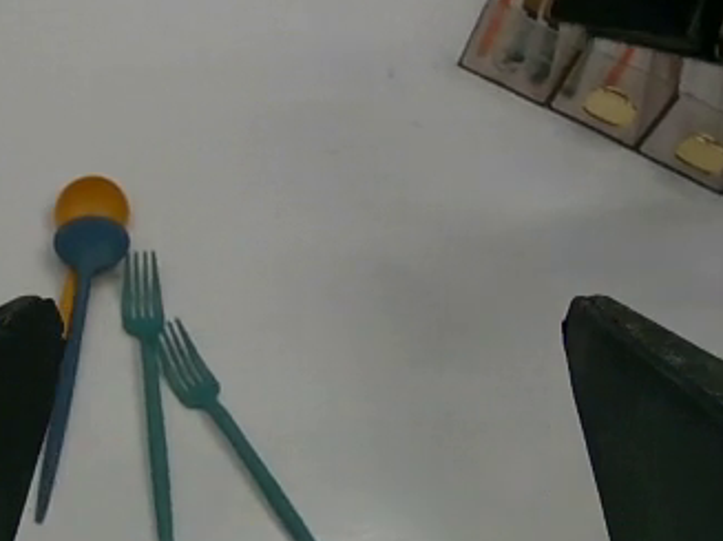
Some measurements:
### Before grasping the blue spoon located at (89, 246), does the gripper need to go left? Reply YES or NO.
YES

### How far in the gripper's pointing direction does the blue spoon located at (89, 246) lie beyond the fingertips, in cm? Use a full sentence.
The approach depth from the fingertips to the blue spoon located at (89, 246) is about 20.6 centimetres.

